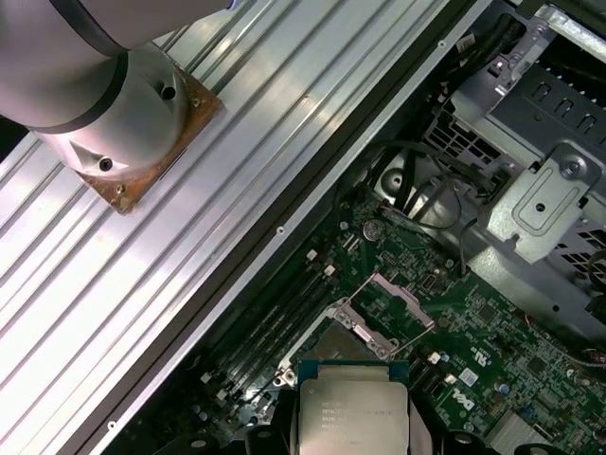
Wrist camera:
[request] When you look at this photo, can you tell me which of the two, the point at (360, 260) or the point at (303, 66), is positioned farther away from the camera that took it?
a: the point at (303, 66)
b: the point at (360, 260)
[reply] a
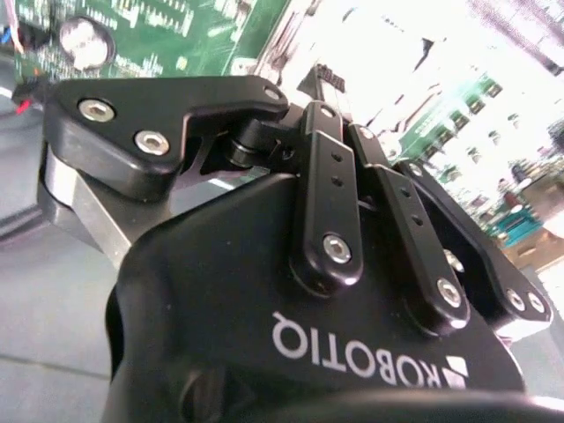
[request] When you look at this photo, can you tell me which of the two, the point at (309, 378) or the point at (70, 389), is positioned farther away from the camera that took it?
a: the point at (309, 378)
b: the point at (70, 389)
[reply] b
